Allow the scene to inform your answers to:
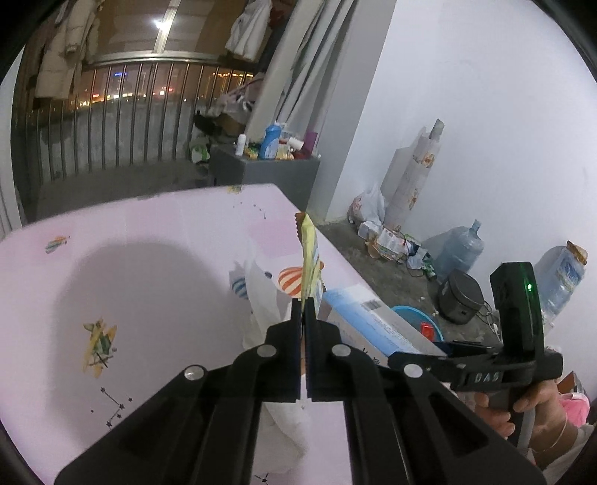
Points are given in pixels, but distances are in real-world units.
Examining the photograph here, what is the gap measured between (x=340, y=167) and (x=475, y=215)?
95.3cm

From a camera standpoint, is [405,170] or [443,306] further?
[405,170]

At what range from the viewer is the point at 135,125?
1.47 meters

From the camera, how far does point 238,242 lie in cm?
33.2

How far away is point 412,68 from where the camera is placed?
1.00 metres

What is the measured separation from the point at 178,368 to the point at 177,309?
6.8 centimetres

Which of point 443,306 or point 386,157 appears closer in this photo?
point 443,306

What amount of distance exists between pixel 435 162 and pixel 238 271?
1527 millimetres

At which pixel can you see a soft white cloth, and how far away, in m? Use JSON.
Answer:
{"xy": [284, 422], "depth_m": 0.151}

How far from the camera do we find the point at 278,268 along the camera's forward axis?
0.31 metres

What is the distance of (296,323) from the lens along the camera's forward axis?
9.3cm

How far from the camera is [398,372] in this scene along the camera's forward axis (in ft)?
0.21

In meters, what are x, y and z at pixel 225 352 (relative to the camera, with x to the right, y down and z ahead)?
(-0.068, 0.097, 0.192)

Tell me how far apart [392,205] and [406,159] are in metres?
0.36

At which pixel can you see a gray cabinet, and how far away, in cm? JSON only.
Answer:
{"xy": [276, 171], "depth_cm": 107.0}

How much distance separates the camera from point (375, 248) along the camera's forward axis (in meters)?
1.30

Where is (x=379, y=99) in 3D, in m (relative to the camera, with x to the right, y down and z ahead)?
(0.476, -0.879, 1.077)

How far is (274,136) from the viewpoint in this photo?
0.95 metres
